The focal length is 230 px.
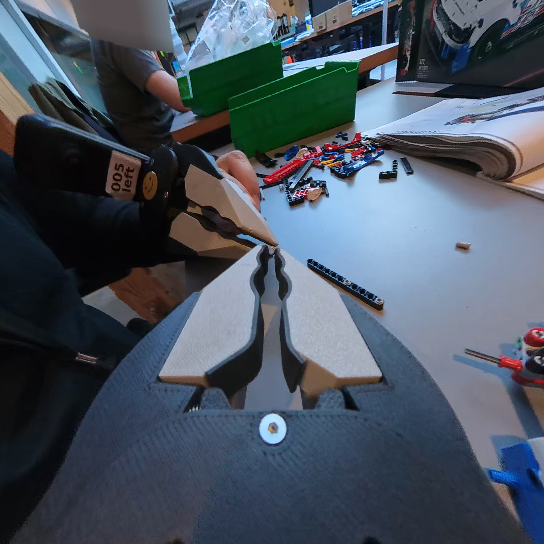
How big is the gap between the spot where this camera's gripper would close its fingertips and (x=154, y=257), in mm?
262

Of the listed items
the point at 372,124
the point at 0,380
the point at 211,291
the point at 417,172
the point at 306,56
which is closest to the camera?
the point at 211,291

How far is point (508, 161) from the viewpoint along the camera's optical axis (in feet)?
0.78

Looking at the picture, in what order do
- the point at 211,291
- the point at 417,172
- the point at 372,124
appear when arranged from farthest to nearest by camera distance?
the point at 372,124 → the point at 417,172 → the point at 211,291

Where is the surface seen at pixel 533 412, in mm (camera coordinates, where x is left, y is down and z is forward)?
(-141, 76, 123)

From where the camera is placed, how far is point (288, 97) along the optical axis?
1.535ft

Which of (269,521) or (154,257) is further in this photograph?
(154,257)

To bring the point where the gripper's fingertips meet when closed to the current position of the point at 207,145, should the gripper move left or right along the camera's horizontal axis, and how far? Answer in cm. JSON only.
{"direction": "left", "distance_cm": 20.4}

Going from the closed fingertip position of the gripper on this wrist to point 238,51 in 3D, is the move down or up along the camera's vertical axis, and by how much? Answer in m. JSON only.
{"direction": "up", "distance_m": 0.584}

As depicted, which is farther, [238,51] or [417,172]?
[238,51]

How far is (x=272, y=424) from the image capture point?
0.170 feet

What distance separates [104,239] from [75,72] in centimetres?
591.8

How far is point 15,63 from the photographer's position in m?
2.96

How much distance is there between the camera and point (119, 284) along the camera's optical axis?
3.107 ft

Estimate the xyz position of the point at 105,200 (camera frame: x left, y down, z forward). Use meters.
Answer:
(0.245, -0.106, 0.336)

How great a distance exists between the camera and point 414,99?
1.720 ft

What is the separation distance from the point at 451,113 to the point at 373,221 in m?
0.31

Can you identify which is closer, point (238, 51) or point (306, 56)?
point (238, 51)

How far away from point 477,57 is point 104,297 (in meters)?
1.98

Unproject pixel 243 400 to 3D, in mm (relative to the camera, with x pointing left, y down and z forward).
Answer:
(21, 95, 169)

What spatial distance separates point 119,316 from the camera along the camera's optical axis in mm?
1353

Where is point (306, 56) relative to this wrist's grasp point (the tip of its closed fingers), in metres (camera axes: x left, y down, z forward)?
(-0.518, -3.221, 3.278)

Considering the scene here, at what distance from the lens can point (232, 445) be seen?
0.155 ft

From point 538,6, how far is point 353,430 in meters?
0.66

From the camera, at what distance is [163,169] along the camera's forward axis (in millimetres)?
198

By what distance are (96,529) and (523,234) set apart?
0.31m

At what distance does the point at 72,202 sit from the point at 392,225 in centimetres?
40.7
